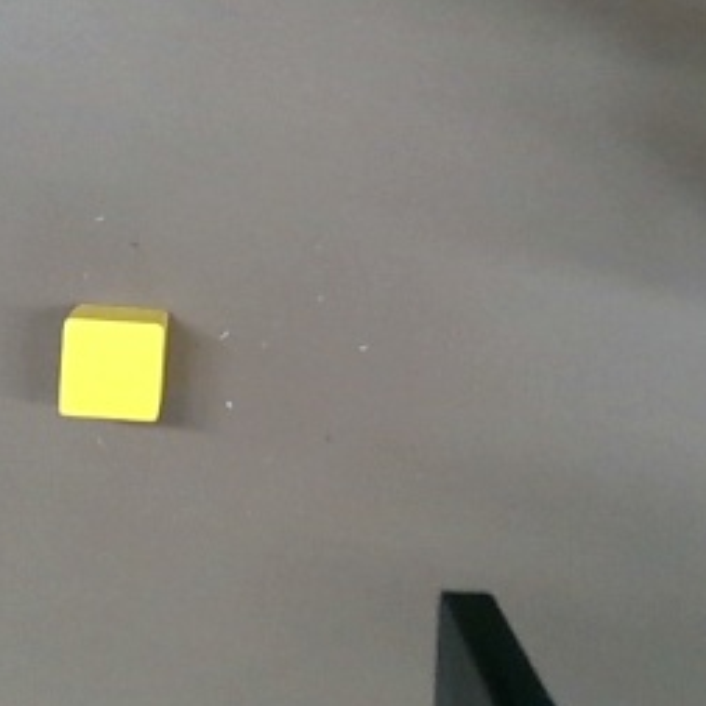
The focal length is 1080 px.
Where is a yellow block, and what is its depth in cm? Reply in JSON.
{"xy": [113, 361], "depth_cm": 53.0}
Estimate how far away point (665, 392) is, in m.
0.568
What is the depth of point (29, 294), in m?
0.582
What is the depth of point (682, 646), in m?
0.578
